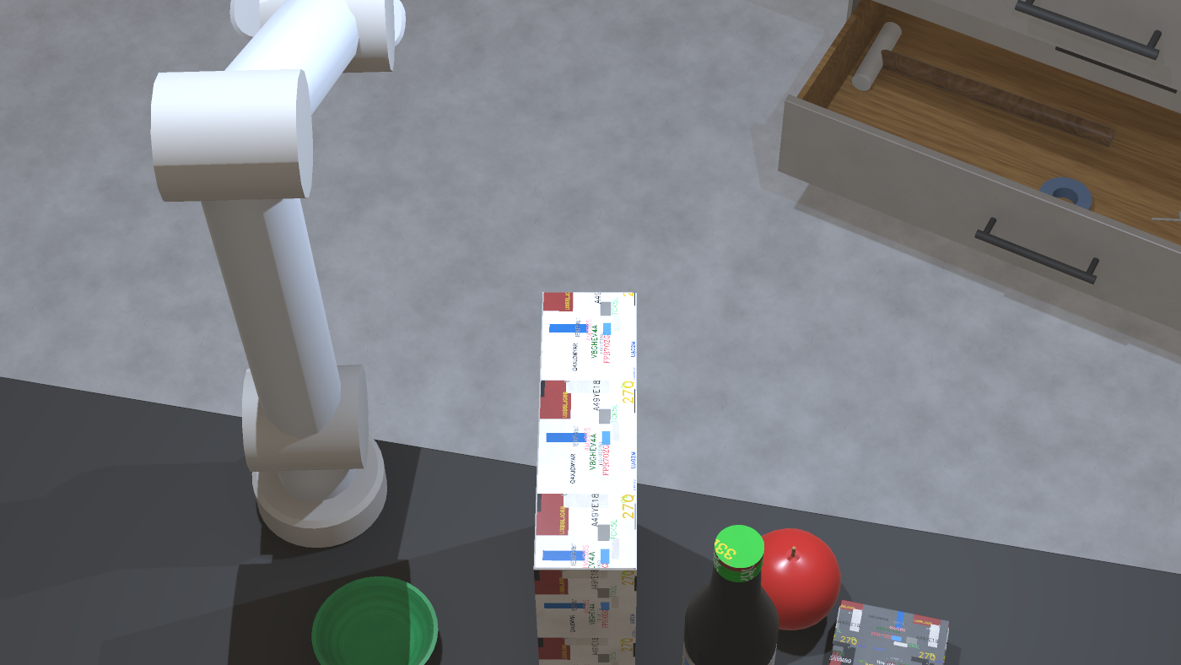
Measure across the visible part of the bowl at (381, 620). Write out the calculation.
Actual size ≈ 8.6 cm
Opposite edges: (314, 620), (437, 620)
Size in pixels = 437 - 314 = 123 px
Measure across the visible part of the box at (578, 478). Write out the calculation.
Actual size ≈ 5.9 cm
Opposite edges: (536, 478), (636, 478)
Size in pixels = 636 - 536 = 100 px
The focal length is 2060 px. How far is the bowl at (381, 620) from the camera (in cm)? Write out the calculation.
Distance = focal length · actual size / size in pixels = 2060 · 8.6 / 123 = 144.0 cm
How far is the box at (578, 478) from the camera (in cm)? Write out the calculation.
Distance = focal length · actual size / size in pixels = 2060 · 5.9 / 100 = 121.5 cm
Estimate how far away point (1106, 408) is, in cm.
260.3
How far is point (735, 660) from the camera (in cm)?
129.3
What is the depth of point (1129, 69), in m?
2.157
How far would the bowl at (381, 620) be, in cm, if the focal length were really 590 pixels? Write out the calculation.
Distance = focal length · actual size / size in pixels = 590 · 8.6 / 123 = 41.3 cm
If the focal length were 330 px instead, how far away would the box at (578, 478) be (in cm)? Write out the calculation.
Distance = focal length · actual size / size in pixels = 330 · 5.9 / 100 = 19.5 cm
